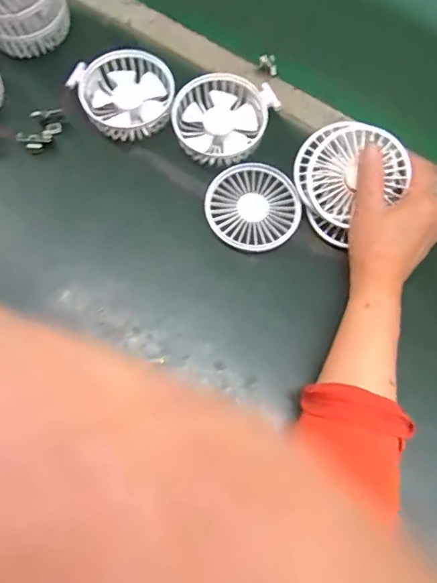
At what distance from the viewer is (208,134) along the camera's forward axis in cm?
43.5

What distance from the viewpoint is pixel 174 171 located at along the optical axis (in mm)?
434

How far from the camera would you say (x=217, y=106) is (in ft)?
1.457

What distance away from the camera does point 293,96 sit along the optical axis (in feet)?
1.542

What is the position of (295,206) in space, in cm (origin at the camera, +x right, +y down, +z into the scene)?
(7.3, -8.0, 42.0)

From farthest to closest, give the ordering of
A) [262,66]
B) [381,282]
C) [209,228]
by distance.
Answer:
[262,66]
[209,228]
[381,282]

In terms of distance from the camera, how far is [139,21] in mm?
492

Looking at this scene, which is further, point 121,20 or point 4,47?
point 121,20

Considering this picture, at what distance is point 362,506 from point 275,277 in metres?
0.205

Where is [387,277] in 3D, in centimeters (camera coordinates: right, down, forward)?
(13.6, -1.1, 35.8)

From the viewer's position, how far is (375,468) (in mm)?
303

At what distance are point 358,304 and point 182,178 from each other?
0.676ft

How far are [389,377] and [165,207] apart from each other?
9.57 inches

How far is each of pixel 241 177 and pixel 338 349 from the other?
0.195 m

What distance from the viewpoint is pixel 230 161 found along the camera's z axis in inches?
16.96

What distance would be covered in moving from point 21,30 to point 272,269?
347 mm

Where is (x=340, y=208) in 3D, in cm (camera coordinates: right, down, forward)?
(10.7, -7.3, 39.2)

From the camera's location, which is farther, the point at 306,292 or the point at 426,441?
the point at 306,292

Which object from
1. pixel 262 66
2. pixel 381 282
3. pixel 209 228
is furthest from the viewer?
pixel 262 66

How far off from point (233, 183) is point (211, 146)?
0.042m

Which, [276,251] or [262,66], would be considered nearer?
[276,251]

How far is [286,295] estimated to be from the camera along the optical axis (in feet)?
1.395

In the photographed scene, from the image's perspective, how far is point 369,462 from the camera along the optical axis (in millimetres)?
304
